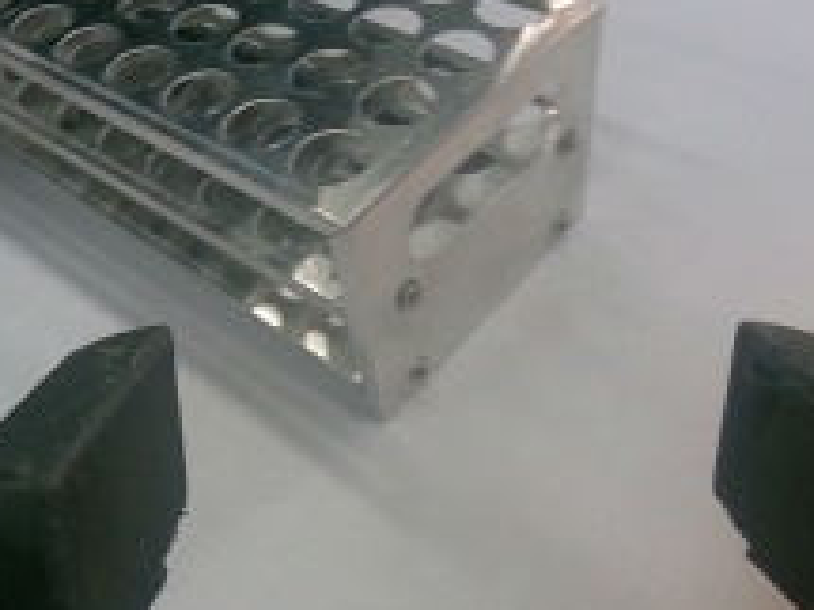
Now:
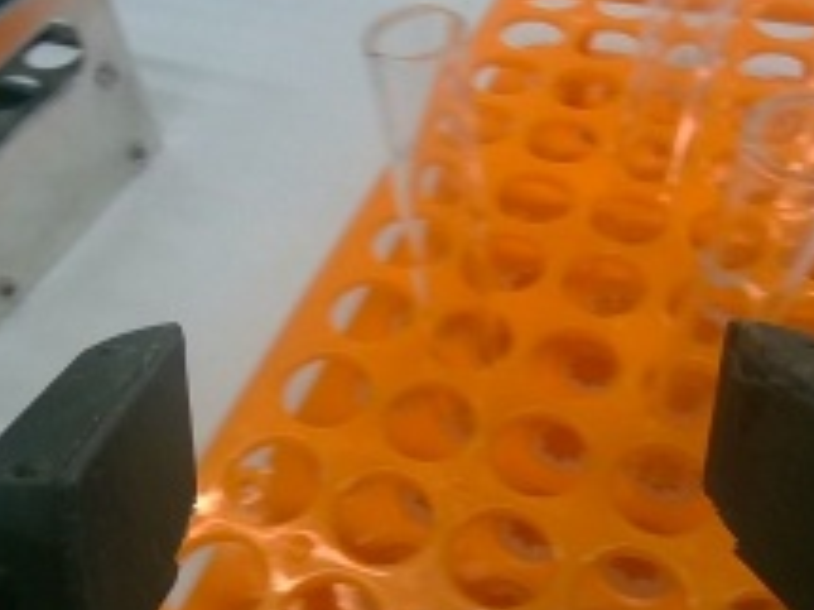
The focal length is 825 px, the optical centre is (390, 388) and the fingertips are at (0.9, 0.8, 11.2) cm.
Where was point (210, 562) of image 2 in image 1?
out of view
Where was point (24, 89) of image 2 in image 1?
[485, 151]
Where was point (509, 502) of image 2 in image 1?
out of view
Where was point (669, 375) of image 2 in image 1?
out of view
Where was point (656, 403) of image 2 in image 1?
out of view
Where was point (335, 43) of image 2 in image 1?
[812, 128]
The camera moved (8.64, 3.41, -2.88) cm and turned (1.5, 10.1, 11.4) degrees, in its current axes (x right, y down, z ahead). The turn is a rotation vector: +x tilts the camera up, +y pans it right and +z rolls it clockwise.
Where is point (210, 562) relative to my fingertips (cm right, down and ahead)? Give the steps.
Same point in image 1: out of view, so can't triangulate
Depth ≈ 15.0 cm
Right of the camera = (x − centre x) × depth / focal length = (210 − 390) × 15.0 / 825 = -3.3 cm
Down from the camera = (y − centre y) × depth / focal length = (562 − 388) × 15.0 / 825 = 3.2 cm
Offset = (right, down, depth) − fingertips = (-3.3, 3.2, 15.0) − (0.9, 0.8, 11.2) = (-4.2, 2.4, 3.8) cm
Between the fingers? no
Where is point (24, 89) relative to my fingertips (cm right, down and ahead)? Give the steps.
Same point in image 1: (485, 151)
Lens distortion: small
Without the rotation = (485, 151) rotated by (-1.5, -10.1, -11.4) degrees = (294, 175)
Disparity in x = 294 − 24 = 270 px
Pixels from centre = 294 − 390 = -96 px
Depth = (focal length × move right − pixels from centre × move ahead) / disparity = (825 × 8.64 − (-96) × (-2.88)) / 270 = (7128 − 276.48) / 270 = 6851.52 / 270 = 25.4 cm
Right of the camera ≈ -11.4 cm
Down from the camera ≈ -9.3 cm
Offset = (right, down, depth) − fingertips = (-11.4, -9.3, 25.4) − (0.9, 0.8, 11.2) = (-12.3, -10.1, 14.2) cm
Between the fingers? no
